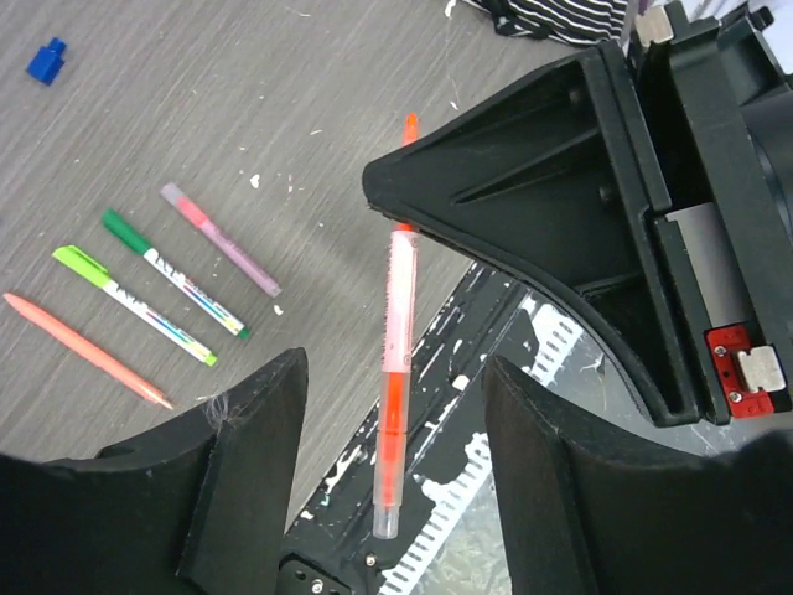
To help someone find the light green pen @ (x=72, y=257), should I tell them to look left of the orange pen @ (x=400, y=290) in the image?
yes

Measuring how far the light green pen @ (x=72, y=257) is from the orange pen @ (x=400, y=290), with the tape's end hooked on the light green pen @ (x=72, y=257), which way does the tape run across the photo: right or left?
right

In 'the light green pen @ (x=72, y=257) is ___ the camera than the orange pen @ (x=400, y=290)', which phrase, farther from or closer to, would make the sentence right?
farther from

